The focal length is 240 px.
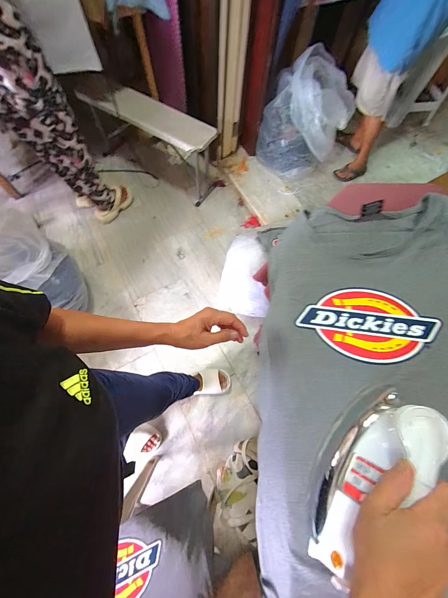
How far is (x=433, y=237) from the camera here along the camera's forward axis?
46.6 cm

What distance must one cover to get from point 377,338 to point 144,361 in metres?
1.05

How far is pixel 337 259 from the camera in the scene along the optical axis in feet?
1.55

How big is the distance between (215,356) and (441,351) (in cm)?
95.2

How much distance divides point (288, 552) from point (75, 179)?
1.62 metres

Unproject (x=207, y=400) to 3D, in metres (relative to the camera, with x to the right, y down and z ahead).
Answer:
(-0.082, 0.488, 1.144)

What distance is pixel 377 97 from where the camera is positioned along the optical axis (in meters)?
1.34

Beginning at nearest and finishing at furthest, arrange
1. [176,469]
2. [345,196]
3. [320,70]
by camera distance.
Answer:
1. [345,196]
2. [176,469]
3. [320,70]

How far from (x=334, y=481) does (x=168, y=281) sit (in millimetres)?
1190

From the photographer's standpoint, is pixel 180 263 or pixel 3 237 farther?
pixel 180 263

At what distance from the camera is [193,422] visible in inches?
43.68

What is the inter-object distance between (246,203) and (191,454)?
4.655 ft

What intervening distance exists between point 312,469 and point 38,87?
4.597 feet

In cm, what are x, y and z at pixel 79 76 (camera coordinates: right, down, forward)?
(-73.0, -112.8, 120.7)

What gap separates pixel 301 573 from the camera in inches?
11.86

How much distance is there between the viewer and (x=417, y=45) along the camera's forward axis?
1130 millimetres

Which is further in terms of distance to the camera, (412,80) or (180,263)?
(412,80)

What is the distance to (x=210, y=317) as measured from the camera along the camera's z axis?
0.41 metres

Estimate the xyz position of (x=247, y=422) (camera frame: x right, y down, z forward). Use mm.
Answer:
(107, 560, 1083)

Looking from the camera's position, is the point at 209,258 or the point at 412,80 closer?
the point at 209,258

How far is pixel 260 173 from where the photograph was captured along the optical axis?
158.4 cm

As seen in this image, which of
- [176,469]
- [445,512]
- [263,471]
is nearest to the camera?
[445,512]

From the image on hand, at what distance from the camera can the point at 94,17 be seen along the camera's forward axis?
3.495 feet
